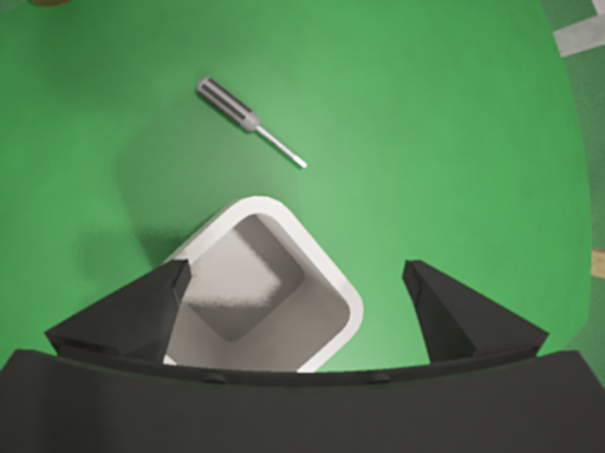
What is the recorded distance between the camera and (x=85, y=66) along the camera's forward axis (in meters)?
0.175

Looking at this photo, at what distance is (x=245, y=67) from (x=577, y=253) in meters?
0.505

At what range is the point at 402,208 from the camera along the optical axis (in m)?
0.251

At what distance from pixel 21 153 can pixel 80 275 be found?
10.7 centimetres

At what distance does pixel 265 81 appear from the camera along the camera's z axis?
213 mm

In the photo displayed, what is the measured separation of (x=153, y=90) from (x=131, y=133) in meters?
0.035

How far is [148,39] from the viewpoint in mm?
187

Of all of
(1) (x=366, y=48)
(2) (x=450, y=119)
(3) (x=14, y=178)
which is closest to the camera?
(3) (x=14, y=178)

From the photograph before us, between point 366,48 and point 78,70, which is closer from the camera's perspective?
point 78,70

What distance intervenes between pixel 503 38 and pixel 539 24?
0.130 metres

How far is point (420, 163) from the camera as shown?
0.253 metres

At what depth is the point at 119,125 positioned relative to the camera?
188 mm

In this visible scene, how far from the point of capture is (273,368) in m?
0.159

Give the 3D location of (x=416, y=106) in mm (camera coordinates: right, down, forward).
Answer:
(100, -105, 248)

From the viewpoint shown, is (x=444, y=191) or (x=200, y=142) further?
(x=444, y=191)

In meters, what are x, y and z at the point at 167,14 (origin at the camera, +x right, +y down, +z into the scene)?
(-0.104, -0.163, 0.188)

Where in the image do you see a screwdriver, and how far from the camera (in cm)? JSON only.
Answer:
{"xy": [239, 112], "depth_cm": 19.7}

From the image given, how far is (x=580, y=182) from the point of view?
0.339 meters

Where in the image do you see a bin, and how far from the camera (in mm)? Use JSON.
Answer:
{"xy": [260, 294], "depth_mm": 222}
